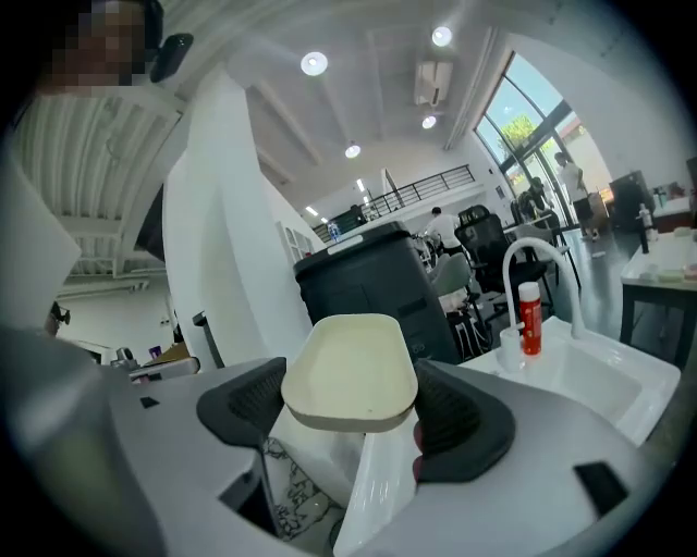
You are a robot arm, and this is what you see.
Query: How far back from pixel <263, 408> is pixel <281, 156> along the optical axis?
Result: The distance from the camera to pixel <281, 156> exceeds that to pixel <263, 408> by 423 cm.
Query: How far do you reckon the cream oblong dish at pixel <351, 382> is from pixel <353, 164>?
Result: The direct distance between the cream oblong dish at pixel <351, 382> and pixel <353, 164> works out to 659 cm.
Query: Not the pixel distance, the real one: how far is pixel <350, 401> from pixel <281, 156>?
Result: Taking depth into account, pixel <350, 401> and pixel <281, 156> are 622 cm apart.
Query: Are the camera and the cream oblong dish at pixel <351, 382> separated by more than 4.6 cm? Yes or no?
Result: Yes
Query: Pick the farther one: pixel <291, 190> or pixel <350, 401>.
Result: For pixel <291, 190> versus pixel <350, 401>, the deeper object is pixel <291, 190>.
Query: Which is at less depth: pixel <499, 272> or pixel <353, 164>?
Result: Checking pixel <499, 272> against pixel <353, 164>, the one with less depth is pixel <499, 272>.
Query: what is distance of pixel <499, 242> to the camera
Result: Pixel <499, 242> lies at roughly 126 cm from the camera.
